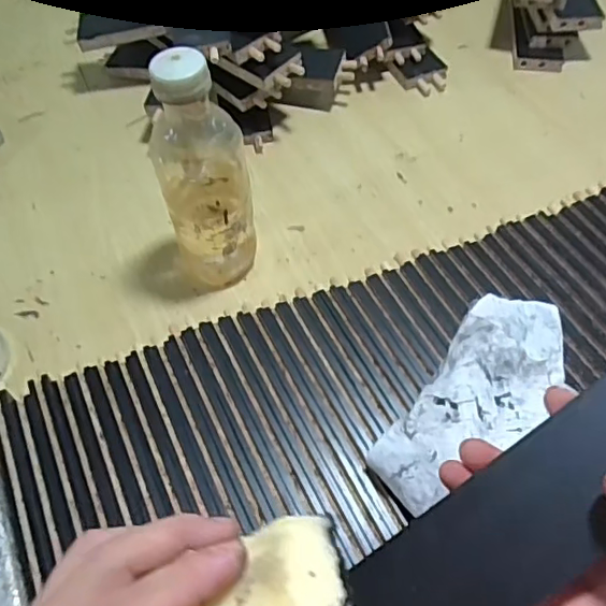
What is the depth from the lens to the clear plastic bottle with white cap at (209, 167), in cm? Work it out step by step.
Opposite edges: (166, 48), (238, 281)
Actual span across the view ≈ 19.9 cm
Apparent span = √((238 − 166)² + (281 − 48)²) = 244 px
Focal length ≈ 610 px
Distance from the camera = focal length × actual span / apparent span = 610 × 19.9 / 244 = 49.8 cm
